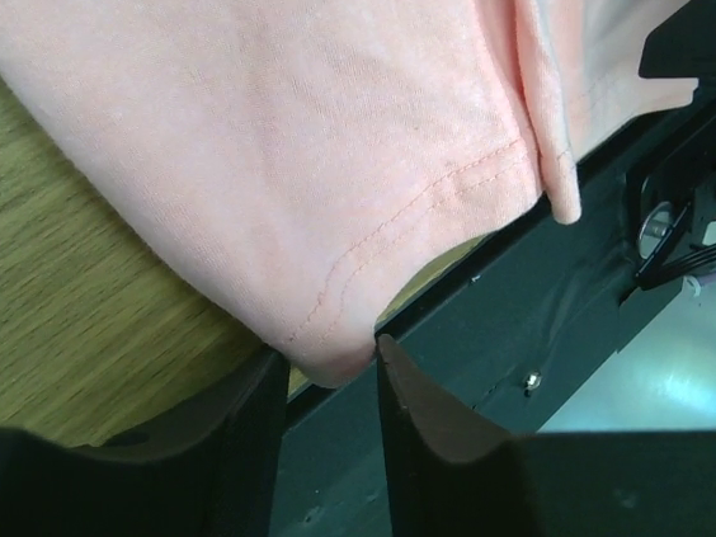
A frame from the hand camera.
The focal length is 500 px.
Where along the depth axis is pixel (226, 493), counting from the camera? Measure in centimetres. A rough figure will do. 8 cm
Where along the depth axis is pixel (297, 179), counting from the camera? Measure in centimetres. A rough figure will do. 13 cm
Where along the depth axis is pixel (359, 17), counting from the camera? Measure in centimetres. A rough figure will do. 12 cm
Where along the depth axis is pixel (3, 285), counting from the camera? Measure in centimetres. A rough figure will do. 10 cm
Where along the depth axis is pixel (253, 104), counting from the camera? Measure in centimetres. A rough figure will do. 12 cm
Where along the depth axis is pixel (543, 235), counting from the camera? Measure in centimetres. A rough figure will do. 21 cm
